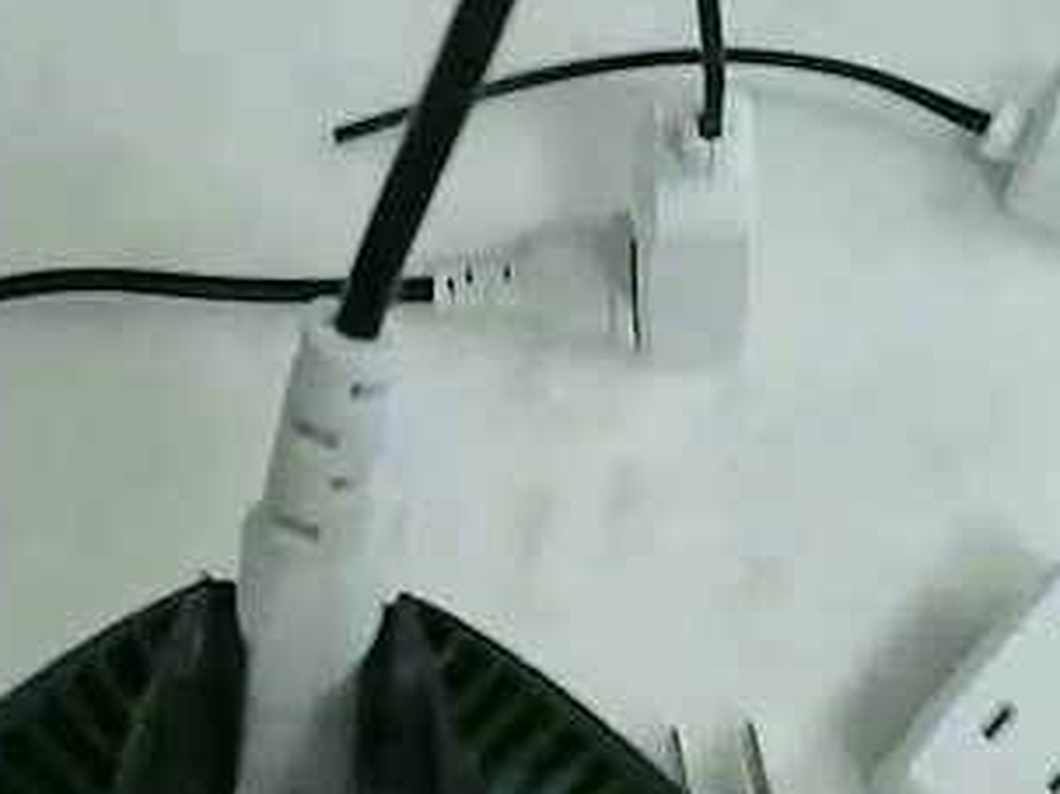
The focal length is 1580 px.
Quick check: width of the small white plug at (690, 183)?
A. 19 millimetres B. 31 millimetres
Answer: A
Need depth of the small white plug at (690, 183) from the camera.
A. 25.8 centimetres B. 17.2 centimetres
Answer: A
